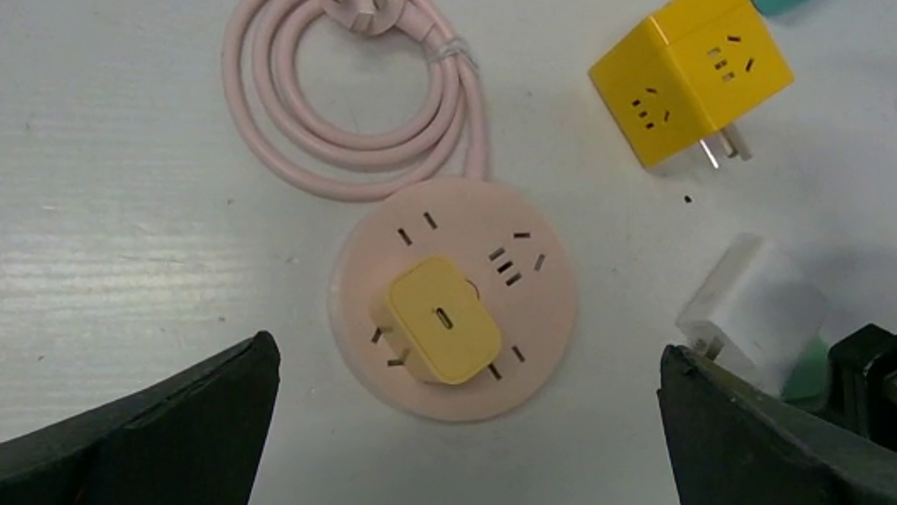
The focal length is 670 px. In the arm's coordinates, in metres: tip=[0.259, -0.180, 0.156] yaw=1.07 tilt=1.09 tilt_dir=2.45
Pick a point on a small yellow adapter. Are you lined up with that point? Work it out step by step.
Small yellow adapter: pixel (430, 315)
Spot straight below the gripper: (373, 372)
Error right in the picture ≈ 0.010 m
Error up in the picture ≈ 0.018 m
Picture right, in the arm's axes = (cos(yaw), sin(yaw)) = (cos(1.07), sin(1.07)) = (0.480, 0.877)
Picture up, in the arm's axes = (-sin(yaw), cos(yaw)) = (-0.877, 0.480)
Move = error right × picture right + error up × picture up = 0.010 × (0.480, 0.877) + 0.018 × (-0.877, 0.480) = (-0.011, 0.017) m
New position = tip + move = (0.259, -0.180) + (-0.011, 0.017) = (0.248, -0.163) m
Length of the move = √((-0.011)² + 0.017²) = 0.02025 m
Lined up (within 0.02 m)? 0.02025 ≥ 0.02, so no
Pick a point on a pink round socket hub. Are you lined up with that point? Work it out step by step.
Pink round socket hub: pixel (479, 223)
Spot straight below the gripper: (373, 372)
Error right in the picture ≈ 0.040 m
Error up in the picture ≈ 0.062 m
Picture right, in the arm's axes = (cos(yaw), sin(yaw)) = (cos(1.07), sin(1.07)) = (0.480, 0.877)
Picture up, in the arm's axes = (-sin(yaw), cos(yaw)) = (-0.877, 0.480)
Move = error right × picture right + error up × picture up = 0.040 × (0.480, 0.877) + 0.062 × (-0.877, 0.480) = (-0.035, 0.065) m
New position = tip + move = (0.259, -0.180) + (-0.035, 0.065) = (0.224, -0.115) m
Length of the move = √((-0.035)² + 0.065²) = 0.074 m
Lined up (within 0.02 m)? 0.074 ≥ 0.02, so no
